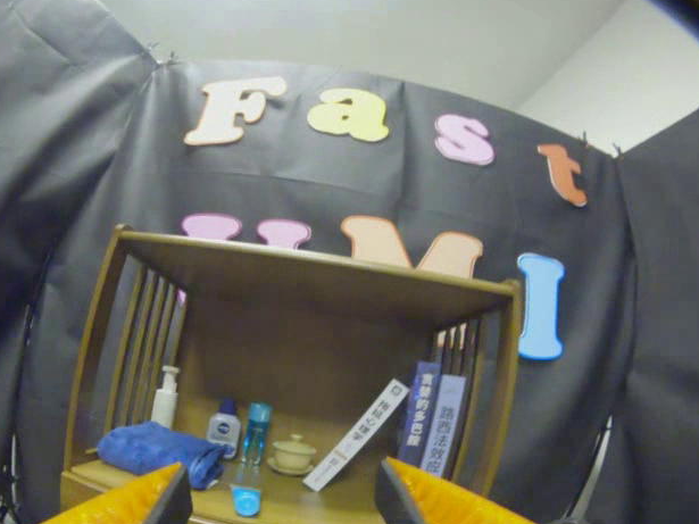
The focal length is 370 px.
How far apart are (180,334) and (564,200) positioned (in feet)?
3.865

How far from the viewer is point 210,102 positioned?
1.057m

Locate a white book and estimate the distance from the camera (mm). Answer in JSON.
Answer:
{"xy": [358, 433], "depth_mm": 514}

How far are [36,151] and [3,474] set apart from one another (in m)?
0.883

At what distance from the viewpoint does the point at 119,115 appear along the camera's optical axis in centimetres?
91.5

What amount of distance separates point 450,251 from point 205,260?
0.581 m

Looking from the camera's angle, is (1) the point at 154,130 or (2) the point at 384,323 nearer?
(2) the point at 384,323

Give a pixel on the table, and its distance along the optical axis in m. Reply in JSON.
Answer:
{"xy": [335, 521], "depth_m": 0.376}

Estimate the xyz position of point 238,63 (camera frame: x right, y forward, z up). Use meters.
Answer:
(-0.367, 1.180, 0.892)

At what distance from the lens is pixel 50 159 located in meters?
0.649

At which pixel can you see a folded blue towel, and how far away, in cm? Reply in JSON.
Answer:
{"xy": [159, 450], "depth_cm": 38.9}

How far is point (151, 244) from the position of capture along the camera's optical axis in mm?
464

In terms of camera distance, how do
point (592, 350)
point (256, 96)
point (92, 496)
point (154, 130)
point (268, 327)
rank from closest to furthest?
point (92, 496) → point (268, 327) → point (592, 350) → point (154, 130) → point (256, 96)

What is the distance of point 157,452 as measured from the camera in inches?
15.11

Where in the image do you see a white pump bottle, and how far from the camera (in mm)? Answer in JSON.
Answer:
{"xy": [166, 398], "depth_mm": 570}

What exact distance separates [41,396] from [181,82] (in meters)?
1.218

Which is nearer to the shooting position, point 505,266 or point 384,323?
point 384,323

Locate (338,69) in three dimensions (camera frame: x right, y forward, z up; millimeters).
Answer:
(-6, 1209, 824)

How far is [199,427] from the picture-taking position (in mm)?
638

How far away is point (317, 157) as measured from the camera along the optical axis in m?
0.980

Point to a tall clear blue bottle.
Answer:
(257, 432)

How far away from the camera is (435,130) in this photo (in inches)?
43.08
